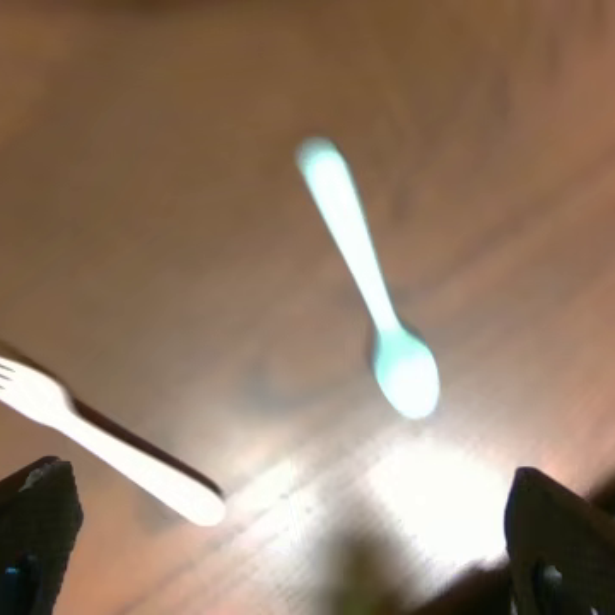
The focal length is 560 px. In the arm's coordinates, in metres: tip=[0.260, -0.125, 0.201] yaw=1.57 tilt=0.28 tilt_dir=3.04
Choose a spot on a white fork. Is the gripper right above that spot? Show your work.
White fork: at (2, 376)
Where the gripper would land: (273, 312)
Gap right in the picture ≈ -0.152 m
Gap up in the picture ≈ -0.037 m
Picture right, in the arm's axes = (cos(yaw), sin(yaw)) = (cos(1.57), sin(1.57)) = (0.001, 1.000)
Picture up, in the arm's axes = (-sin(yaw), cos(yaw)) = (-1.000, 0.001)
Move = gap right * picture right + gap up * picture up = -0.152 * (0.001, 1.000) + (-0.037) * (-1.000, 0.001) = (0.037, -0.152) m
Goal = tip + move = (0.260, -0.125) + (0.037, -0.152) = (0.297, -0.277) m
Distance to move = sqrt(0.037^2 + (-0.152)^2) = 0.156 m
Lined up (within 0.02 m)? 0.156 >= 0.02, so no
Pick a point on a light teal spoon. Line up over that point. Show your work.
Light teal spoon: at (404, 364)
Where the gripper would land: (273, 312)
Gap right in the picture ≈ 0.073 m
Gap up in the picture ≈ -0.029 m
Picture right, in the arm's axes = (cos(yaw), sin(yaw)) = (cos(1.57), sin(1.57)) = (0.001, 1.000)
Picture up, in the arm's axes = (-sin(yaw), cos(yaw)) = (-1.000, 0.001)
Move = gap right * picture right + gap up * picture up = 0.073 * (0.001, 1.000) + (-0.029) * (-1.000, 0.001) = (0.029, 0.073) m
Goal = tip + move = (0.260, -0.125) + (0.029, 0.073) = (0.289, -0.052) m
Distance to move = sqrt(0.029^2 + 0.073^2) = 0.079 m
Lined up already (within 0.02 m)? 0.079 >= 0.02, so no
